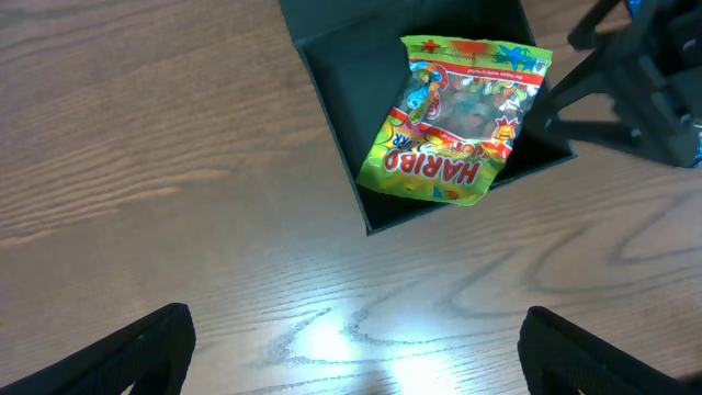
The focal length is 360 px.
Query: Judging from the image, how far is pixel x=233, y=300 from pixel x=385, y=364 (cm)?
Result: 19.1 cm
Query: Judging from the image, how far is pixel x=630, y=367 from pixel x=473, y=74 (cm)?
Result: 31.6 cm
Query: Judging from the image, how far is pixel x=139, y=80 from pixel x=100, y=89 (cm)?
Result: 4.7 cm
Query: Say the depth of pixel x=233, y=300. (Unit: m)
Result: 0.409 m
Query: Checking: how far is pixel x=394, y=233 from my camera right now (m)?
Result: 0.400 m
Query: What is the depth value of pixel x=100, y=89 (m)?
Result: 0.399 m
